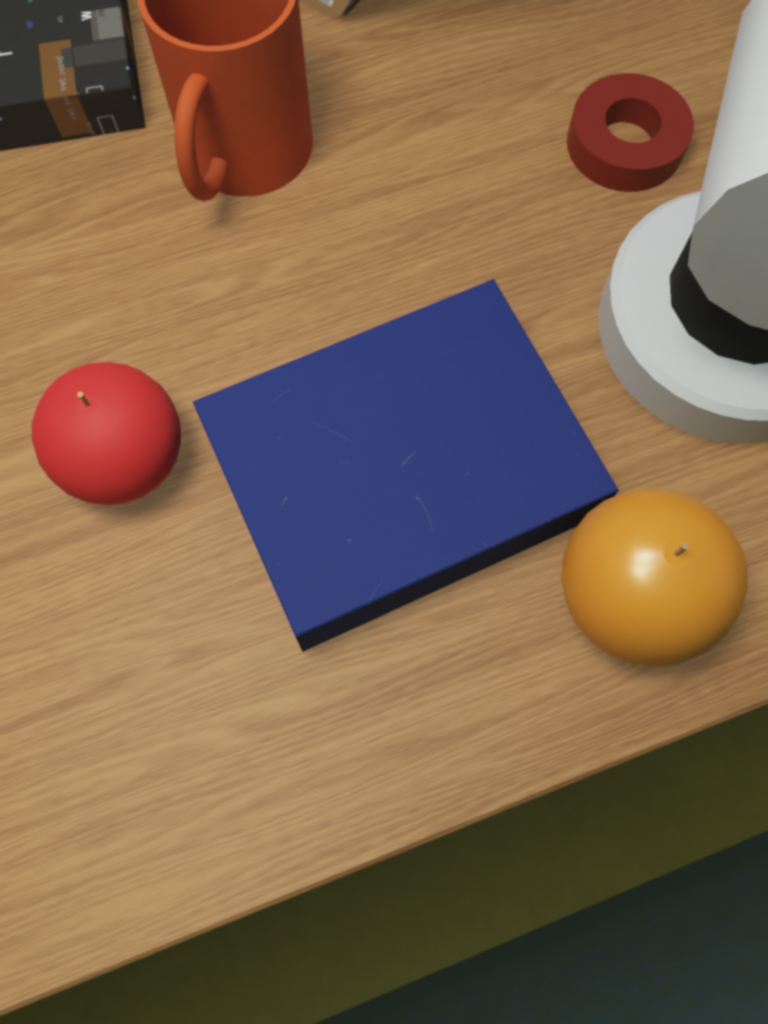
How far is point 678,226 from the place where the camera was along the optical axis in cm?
46.3

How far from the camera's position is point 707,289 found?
0.37 meters

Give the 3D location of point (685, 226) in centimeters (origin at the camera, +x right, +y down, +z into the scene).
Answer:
(15.7, -14.9, 46.3)

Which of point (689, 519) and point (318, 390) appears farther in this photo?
point (318, 390)

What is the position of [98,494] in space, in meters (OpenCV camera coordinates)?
(-0.132, -0.008, 0.411)

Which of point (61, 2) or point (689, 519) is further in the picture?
point (61, 2)

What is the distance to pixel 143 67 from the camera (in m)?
0.54

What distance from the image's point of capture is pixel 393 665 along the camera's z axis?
1.387 feet

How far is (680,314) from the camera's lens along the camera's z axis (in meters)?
0.44

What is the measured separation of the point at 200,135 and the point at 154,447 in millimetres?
181

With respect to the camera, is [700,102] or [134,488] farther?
[700,102]

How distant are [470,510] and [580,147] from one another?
0.782 ft

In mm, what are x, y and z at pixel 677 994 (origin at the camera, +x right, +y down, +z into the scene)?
(189, 310, 572)

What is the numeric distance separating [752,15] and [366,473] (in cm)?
24.7

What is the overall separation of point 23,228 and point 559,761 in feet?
1.34

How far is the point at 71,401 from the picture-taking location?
399 mm

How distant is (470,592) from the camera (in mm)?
435

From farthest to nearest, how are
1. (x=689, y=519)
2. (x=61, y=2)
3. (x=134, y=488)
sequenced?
(x=61, y=2), (x=134, y=488), (x=689, y=519)

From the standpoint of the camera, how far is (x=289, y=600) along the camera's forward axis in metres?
0.40

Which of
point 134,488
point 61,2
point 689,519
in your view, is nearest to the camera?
point 689,519

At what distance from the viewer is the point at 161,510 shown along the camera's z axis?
44.9cm

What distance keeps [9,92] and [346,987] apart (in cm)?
91.1

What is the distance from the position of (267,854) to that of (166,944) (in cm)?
5.5
